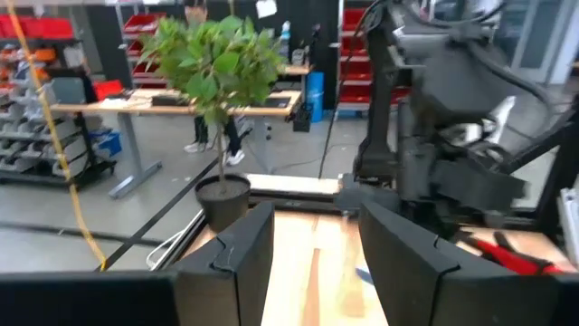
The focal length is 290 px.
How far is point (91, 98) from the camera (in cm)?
218.0
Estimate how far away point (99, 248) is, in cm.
186.2
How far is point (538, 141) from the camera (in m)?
0.555
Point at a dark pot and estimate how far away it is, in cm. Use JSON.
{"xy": [226, 206], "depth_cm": 59.0}
